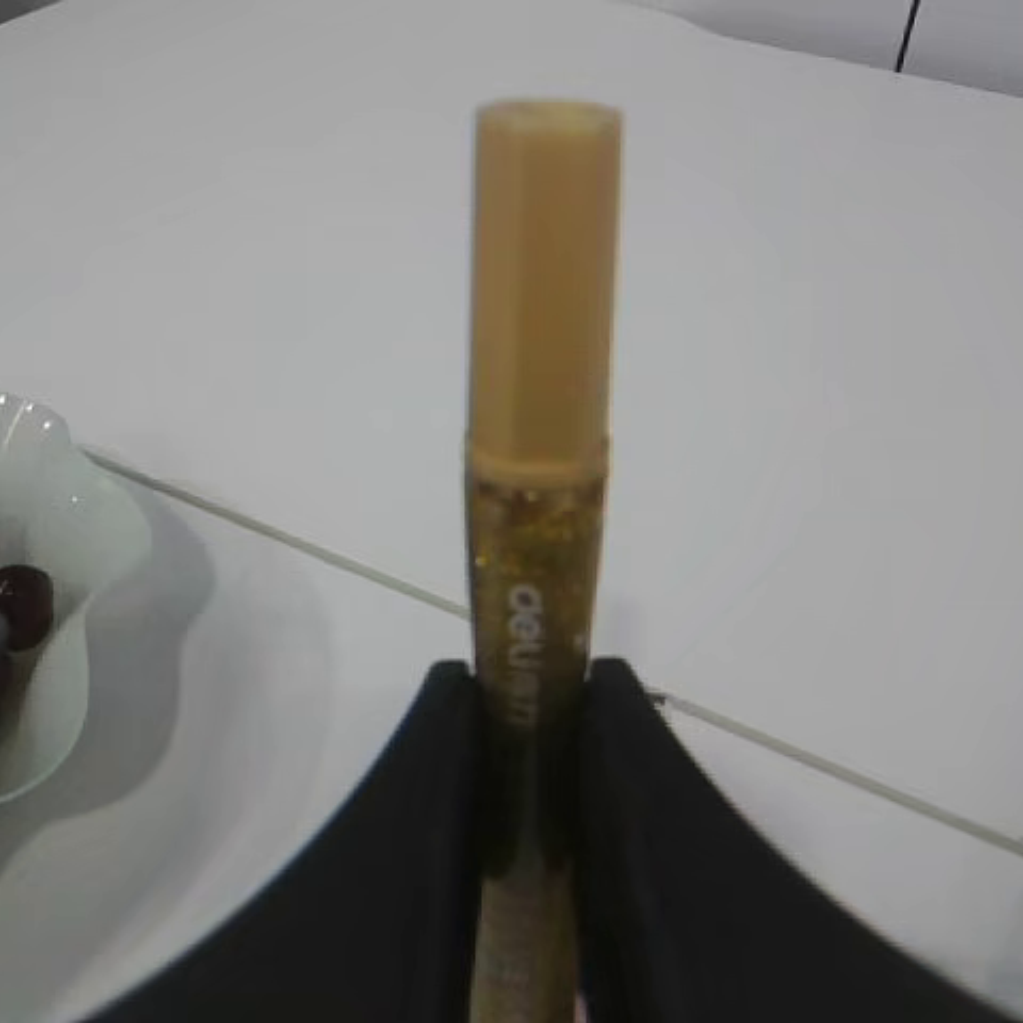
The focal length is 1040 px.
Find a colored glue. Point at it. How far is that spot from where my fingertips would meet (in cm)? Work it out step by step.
Where the fingertips would meet: at (523, 689), depth ≈ 12.1 cm
Colored glue: at (540, 427), depth ≈ 9.4 cm
Ahead = object depth − fingertip depth = 9.4 − 12.1 = -2.7 cm
Right of the fingertips ≈ 0.2 cm
Down from the fingertips ≈ -2.9 cm
Total distance = √(ahead² + right² + down²) = √((-2.7)² + 0.2² + (-2.9)²) = 4.0 cm
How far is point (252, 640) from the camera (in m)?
0.344
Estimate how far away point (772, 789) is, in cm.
30.8
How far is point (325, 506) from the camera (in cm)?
39.3
